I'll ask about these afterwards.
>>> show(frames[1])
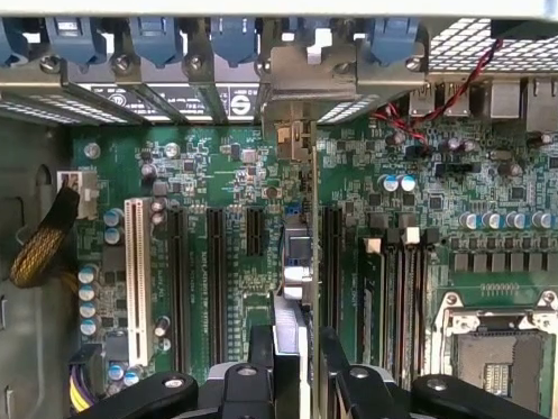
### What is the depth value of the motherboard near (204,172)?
It's about 23.2 cm away.

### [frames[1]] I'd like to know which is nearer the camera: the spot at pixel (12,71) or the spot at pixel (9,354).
That's the spot at pixel (12,71).

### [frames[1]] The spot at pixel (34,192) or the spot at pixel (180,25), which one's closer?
The spot at pixel (180,25) is closer to the camera.

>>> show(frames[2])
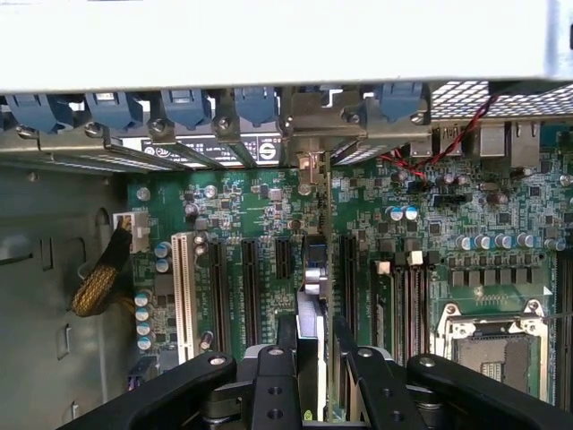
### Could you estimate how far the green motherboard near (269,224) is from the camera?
That's 22.2 cm.

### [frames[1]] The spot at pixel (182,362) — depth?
I'd say 23.8 cm.

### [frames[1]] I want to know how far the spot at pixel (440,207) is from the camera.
Depth: 24.2 cm.

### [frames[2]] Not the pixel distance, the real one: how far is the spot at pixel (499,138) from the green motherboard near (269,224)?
About 14.1 cm.

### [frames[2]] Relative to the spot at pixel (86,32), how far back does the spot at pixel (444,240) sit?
Depth difference is 16.0 cm.

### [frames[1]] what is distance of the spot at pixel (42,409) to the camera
20.5 cm.

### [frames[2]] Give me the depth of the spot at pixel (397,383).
Depth: 8.5 cm.

